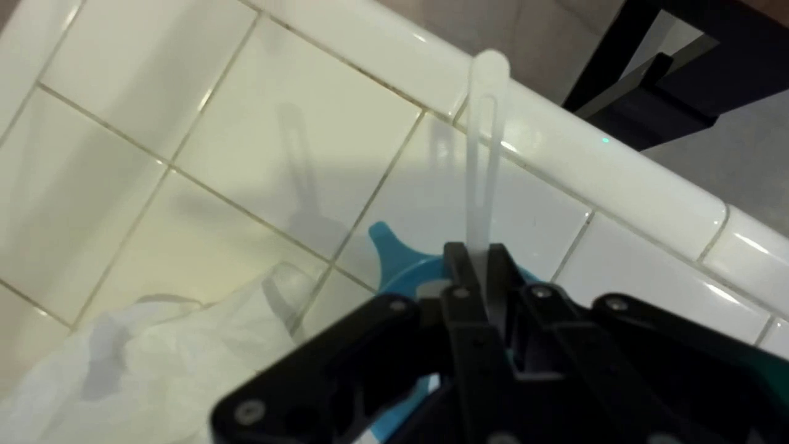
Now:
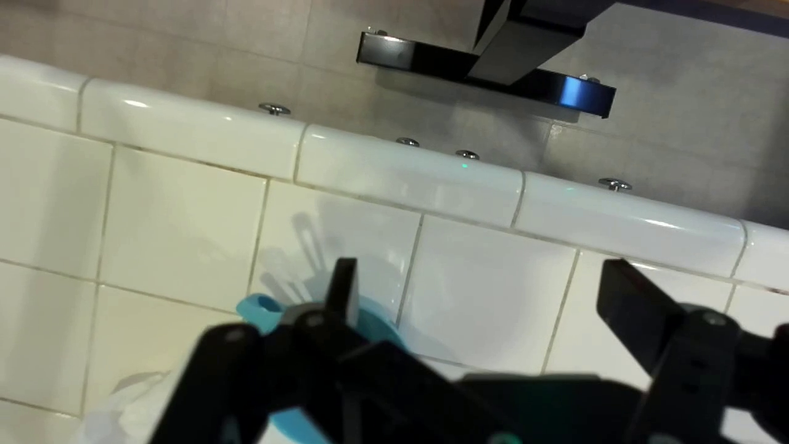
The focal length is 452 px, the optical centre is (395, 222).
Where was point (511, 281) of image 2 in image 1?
hidden
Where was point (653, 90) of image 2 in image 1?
hidden
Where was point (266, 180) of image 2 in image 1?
[421, 111]
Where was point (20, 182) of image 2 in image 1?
[132, 20]
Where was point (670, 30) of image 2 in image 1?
[740, 175]
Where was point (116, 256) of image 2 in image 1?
[206, 142]
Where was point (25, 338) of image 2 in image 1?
[51, 204]
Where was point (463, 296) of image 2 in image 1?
hidden
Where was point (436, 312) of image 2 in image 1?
hidden
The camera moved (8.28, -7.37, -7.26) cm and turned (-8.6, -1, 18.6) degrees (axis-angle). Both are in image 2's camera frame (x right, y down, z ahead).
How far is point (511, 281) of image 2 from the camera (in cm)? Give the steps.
Same point in image 1: hidden, so can't triangulate
Depth ≈ 32.3 cm
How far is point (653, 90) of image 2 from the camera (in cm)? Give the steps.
Same point in image 1: hidden, so can't triangulate
Depth ≈ 121.3 cm
